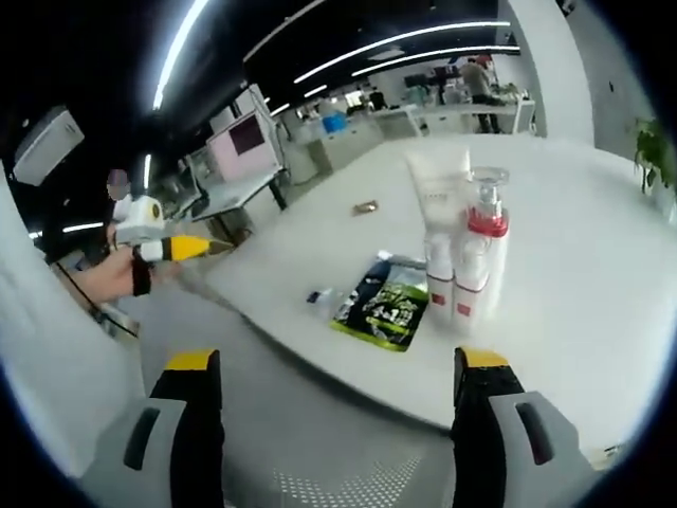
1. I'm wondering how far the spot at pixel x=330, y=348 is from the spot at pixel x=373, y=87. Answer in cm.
approximately 593.2 cm
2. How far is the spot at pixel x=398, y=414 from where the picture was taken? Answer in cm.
approximately 17.5 cm
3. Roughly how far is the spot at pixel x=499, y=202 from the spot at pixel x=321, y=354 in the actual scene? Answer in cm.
approximately 26.0 cm
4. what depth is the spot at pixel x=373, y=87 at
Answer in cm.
approximately 432.3 cm
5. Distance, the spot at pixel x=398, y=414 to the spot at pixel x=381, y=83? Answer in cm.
approximately 604.5 cm
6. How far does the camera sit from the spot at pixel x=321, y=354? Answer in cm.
approximately 26.7 cm
